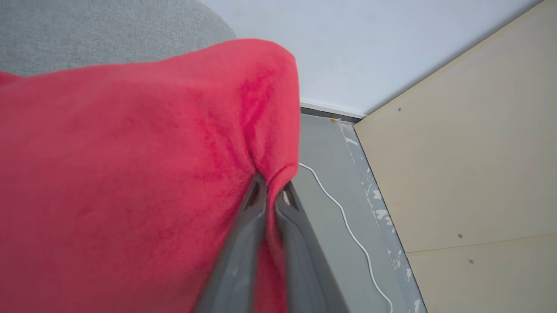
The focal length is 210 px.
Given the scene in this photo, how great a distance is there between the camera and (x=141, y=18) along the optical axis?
195 mm

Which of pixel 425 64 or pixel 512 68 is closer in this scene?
pixel 512 68

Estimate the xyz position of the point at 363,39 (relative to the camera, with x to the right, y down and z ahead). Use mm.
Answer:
(208, -327, 519)

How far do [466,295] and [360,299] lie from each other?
0.302 meters

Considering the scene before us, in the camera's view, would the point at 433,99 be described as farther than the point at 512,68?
Yes

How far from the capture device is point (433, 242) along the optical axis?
67.9 centimetres

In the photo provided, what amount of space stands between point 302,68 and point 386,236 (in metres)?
0.662

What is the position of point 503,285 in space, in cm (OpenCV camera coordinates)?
(57.5, 28.9, 51.2)

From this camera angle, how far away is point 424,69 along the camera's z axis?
0.667 meters

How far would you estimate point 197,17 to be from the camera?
248mm

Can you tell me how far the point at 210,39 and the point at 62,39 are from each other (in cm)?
14.0

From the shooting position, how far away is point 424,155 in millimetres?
706

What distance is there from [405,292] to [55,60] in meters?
0.946

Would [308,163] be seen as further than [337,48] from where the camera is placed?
Yes

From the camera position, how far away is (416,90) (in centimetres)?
71.2

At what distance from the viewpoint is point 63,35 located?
5.69 inches

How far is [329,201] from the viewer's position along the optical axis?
2.377 ft
